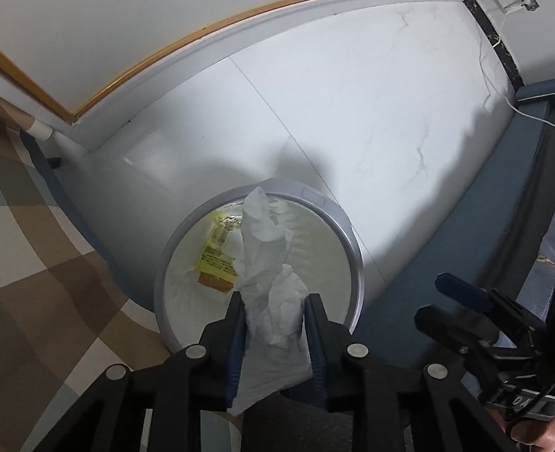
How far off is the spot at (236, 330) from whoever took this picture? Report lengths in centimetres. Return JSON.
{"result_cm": 9.2}

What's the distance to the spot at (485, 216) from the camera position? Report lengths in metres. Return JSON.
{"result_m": 0.449}

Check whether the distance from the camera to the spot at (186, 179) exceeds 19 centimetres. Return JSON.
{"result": true}

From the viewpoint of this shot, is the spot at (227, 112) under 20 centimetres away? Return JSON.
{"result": false}

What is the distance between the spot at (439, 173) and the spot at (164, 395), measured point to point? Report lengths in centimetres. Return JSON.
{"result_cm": 72.4}

